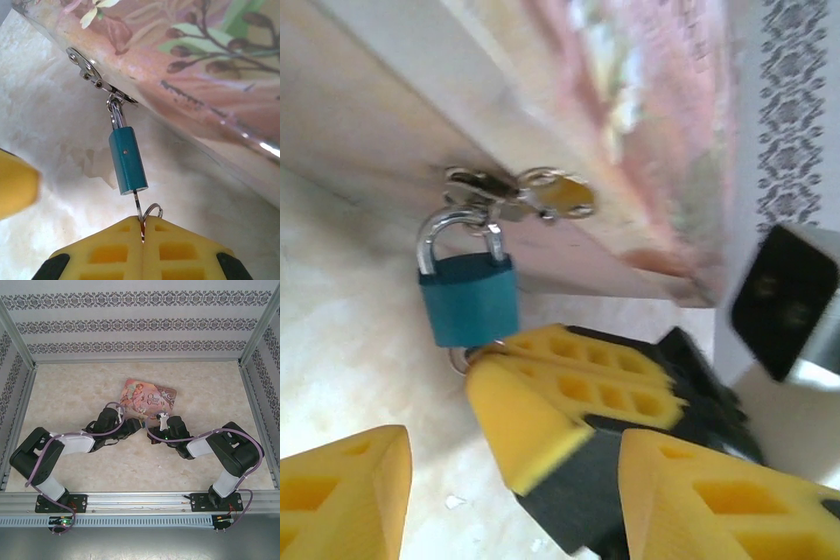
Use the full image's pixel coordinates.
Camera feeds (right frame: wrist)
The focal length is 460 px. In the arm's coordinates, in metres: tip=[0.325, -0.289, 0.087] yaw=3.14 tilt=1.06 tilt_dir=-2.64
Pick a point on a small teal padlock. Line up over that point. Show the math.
Small teal padlock: at (468, 298)
Going straight down, the gripper lands at: (308, 398)
Offset right in the picture ≈ 0.012 m
Offset up in the picture ≈ 0.031 m
Picture right, in the arm's axes = (cos(yaw), sin(yaw)) = (cos(3.14), sin(3.14)) = (-1.000, 0.002)
Picture up, in the arm's axes = (-sin(yaw), cos(yaw)) = (-0.002, -1.000)
Move = offset right · picture right + offset up · picture up = 0.012 · (-1.000, 0.002) + 0.031 · (-0.002, -1.000) = (-0.012, -0.031) m
Goal = tip + move = (0.325, -0.289) + (-0.012, -0.031) = (0.313, -0.320) m
Distance to move = √((-0.012)² + (-0.031)²) = 0.033 m
Lined up before the move (within 0.02 m)? 0.033 ≥ 0.02, so no
